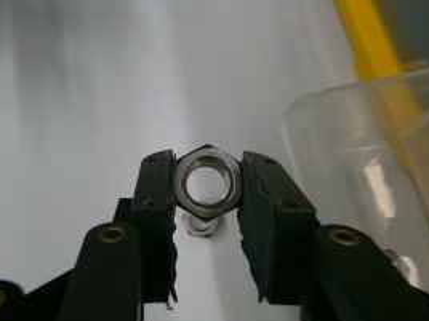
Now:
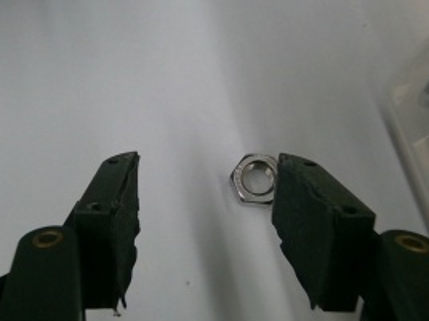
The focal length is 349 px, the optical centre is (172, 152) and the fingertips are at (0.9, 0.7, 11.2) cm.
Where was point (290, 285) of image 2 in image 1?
[238, 284]
